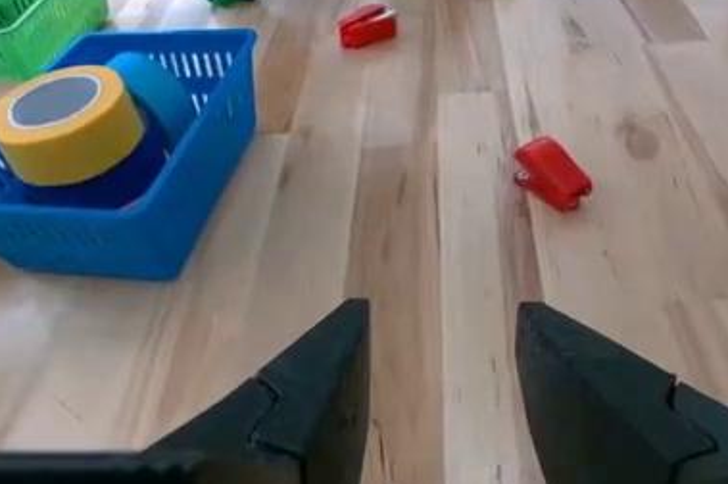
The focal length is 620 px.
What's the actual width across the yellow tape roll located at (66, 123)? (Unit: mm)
~59 mm
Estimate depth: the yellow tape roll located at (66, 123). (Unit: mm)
~274 mm
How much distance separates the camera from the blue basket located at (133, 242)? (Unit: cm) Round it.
~28 cm
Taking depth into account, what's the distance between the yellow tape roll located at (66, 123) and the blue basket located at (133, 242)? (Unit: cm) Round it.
~6 cm
